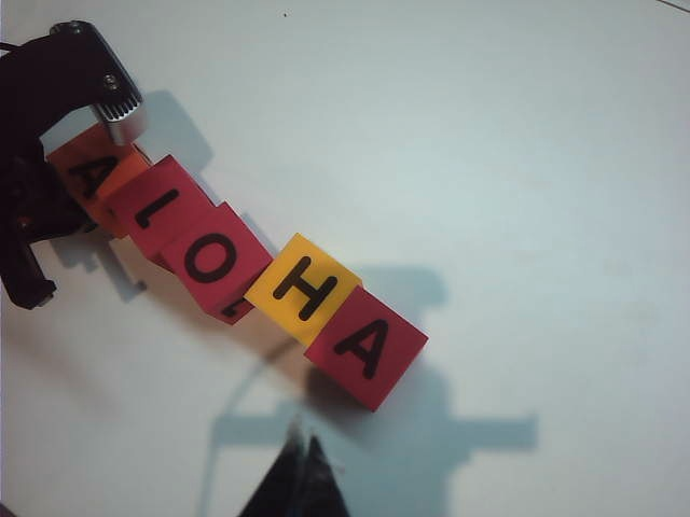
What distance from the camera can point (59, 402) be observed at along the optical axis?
1.070 ft

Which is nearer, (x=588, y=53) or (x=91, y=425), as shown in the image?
(x=91, y=425)

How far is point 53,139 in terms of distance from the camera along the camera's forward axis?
0.384 m

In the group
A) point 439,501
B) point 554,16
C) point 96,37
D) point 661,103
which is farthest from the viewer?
point 554,16

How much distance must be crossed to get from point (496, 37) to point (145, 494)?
40.6 cm

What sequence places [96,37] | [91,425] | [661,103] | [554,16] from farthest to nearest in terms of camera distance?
[554,16] > [661,103] > [91,425] > [96,37]

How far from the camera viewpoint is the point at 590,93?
361 millimetres

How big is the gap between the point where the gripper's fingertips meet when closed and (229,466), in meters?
0.241

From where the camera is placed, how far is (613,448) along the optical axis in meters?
0.294

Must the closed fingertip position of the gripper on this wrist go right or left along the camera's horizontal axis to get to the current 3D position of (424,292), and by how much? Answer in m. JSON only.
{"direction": "right", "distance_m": 0.058}

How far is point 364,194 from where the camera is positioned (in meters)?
0.352

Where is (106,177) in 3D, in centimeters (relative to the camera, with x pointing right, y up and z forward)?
(-15.6, 5.1, 31.4)

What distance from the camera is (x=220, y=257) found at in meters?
0.293

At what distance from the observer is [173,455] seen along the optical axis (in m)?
0.311

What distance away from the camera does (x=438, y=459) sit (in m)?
0.299

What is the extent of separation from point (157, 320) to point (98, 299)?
47 millimetres

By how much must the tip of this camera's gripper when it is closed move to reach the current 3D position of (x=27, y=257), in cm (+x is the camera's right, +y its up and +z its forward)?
(-14.5, 3.7, 13.9)

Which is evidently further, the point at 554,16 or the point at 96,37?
the point at 554,16

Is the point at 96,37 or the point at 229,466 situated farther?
the point at 229,466

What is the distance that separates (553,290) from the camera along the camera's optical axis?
0.323 metres

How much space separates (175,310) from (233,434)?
3.64 inches

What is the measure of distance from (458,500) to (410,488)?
29 millimetres

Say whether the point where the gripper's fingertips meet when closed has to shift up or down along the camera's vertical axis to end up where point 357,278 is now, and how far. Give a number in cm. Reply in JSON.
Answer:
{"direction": "up", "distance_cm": 2.5}

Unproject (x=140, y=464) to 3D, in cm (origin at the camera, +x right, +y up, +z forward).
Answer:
(-13.3, -13.1, 31.1)

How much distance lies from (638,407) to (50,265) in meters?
0.404

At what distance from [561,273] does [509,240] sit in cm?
3.9

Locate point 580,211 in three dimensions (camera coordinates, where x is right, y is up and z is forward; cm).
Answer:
(15.7, 3.1, 33.7)
